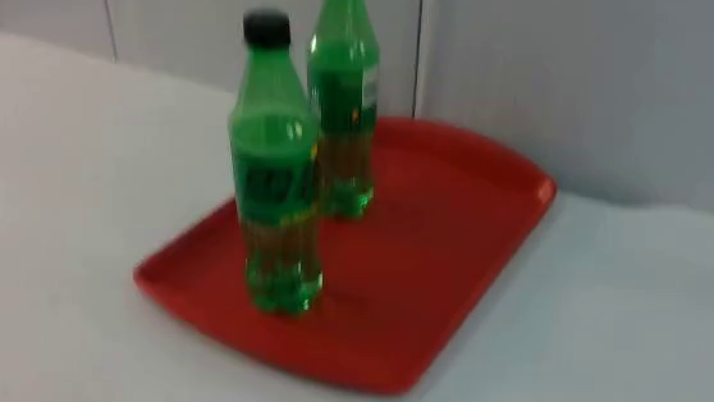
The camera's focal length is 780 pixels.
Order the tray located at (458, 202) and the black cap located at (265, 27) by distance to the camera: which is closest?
The closer one is the black cap.
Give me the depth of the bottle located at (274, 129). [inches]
It's 20.4 in away.
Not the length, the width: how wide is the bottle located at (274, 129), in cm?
The bottle located at (274, 129): about 5.6 cm.
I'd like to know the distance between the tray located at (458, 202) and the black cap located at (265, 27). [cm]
Estimated: 32.0 cm.
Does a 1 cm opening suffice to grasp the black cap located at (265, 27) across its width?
no
